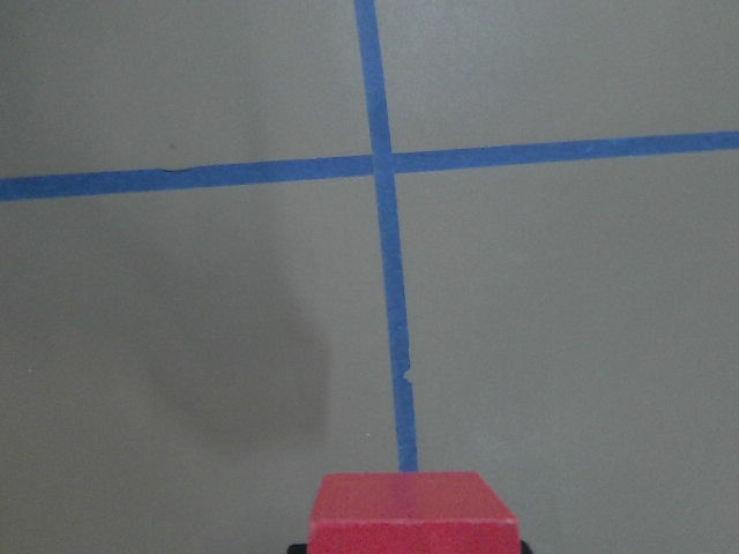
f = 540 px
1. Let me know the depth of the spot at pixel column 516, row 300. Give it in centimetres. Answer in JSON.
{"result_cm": 27.0}
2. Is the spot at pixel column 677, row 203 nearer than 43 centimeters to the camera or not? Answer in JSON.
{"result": true}
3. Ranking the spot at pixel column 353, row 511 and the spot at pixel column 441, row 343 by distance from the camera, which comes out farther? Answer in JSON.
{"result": "spot at pixel column 441, row 343"}
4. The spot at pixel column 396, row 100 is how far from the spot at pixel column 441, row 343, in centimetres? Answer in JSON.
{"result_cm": 12.1}
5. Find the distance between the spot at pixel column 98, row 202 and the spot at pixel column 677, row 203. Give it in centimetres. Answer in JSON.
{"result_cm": 28.8}
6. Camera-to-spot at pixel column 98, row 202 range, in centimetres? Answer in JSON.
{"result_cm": 23.9}
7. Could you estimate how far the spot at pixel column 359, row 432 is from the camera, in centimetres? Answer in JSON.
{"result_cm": 25.8}
